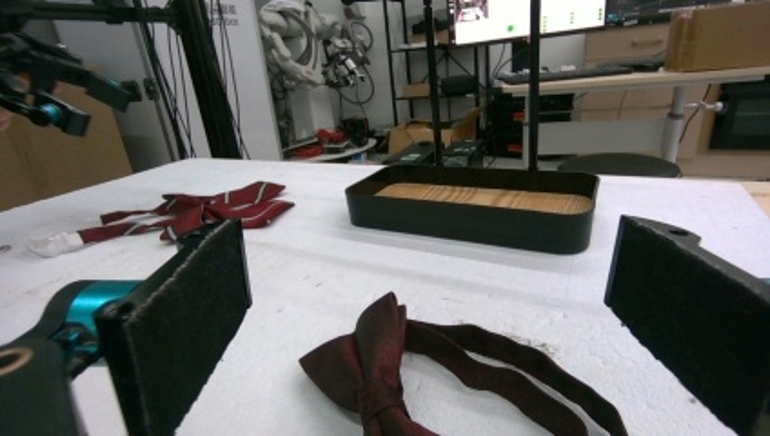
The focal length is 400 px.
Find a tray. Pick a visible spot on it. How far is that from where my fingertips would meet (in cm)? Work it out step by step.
Where the fingertips would meet: at (416, 240), depth ≈ 11.2 cm
Tray: at (473, 226), depth ≈ 29.0 cm
Ahead = object depth - fingertip depth = 29.0 - 11.2 = 17.8 cm
Right of the fingertips ≈ 5.6 cm
Down from the fingertips ≈ 0.0 cm
Straight-line distance = √(ahead² + right² + down²) = √(17.8² + 5.6² + 0.0²) = 18.7 cm
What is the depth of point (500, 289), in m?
0.235
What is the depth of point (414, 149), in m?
1.891
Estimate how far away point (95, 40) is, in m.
1.988
